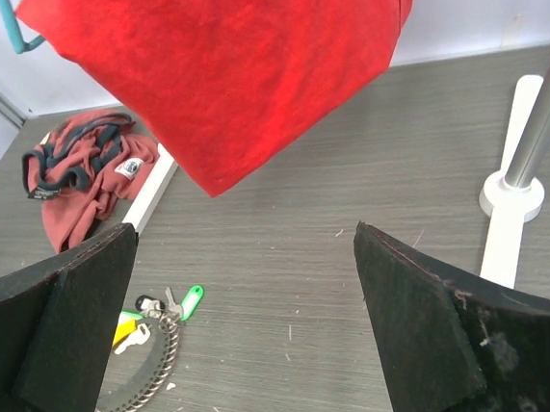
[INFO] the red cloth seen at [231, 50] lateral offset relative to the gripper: 0.012 metres left
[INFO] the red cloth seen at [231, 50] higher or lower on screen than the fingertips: higher
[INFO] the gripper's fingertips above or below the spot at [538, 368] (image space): above
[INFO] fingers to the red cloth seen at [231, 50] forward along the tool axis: 0.206 metres
